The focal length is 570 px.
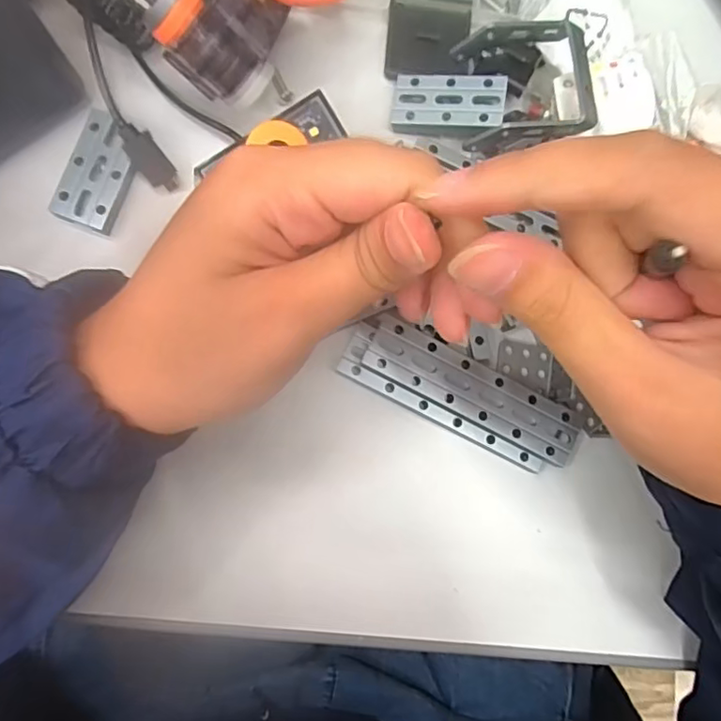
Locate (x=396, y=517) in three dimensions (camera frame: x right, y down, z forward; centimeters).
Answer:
(1.5, 6.7, 24.3)

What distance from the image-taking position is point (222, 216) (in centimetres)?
13.7

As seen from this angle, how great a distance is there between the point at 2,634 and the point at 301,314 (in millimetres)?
138

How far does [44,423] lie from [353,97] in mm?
194

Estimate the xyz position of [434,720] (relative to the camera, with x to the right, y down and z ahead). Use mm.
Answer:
(46, 225, 357)

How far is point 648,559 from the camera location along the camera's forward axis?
0.247 m

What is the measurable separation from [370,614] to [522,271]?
0.165 m

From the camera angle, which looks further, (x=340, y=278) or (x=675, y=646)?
(x=675, y=646)

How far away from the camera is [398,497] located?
24.5 cm

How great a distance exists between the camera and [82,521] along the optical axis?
0.167 m

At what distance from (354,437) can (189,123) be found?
15.8 centimetres

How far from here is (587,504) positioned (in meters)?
0.248

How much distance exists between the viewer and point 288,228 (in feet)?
0.464

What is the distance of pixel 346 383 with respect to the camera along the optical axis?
9.59 inches

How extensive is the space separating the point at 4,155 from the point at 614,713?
1.618 feet

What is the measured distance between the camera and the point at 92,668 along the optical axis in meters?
0.355

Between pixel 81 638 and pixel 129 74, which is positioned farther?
pixel 81 638

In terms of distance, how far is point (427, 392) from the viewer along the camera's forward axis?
23.8 cm

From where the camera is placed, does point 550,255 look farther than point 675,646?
No

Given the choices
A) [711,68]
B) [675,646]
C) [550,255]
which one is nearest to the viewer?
[550,255]

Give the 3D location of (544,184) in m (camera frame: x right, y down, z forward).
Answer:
(0.037, -0.036, 0.116)

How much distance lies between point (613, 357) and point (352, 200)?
7.2 cm

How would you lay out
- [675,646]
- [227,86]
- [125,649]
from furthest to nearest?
1. [125,649]
2. [675,646]
3. [227,86]
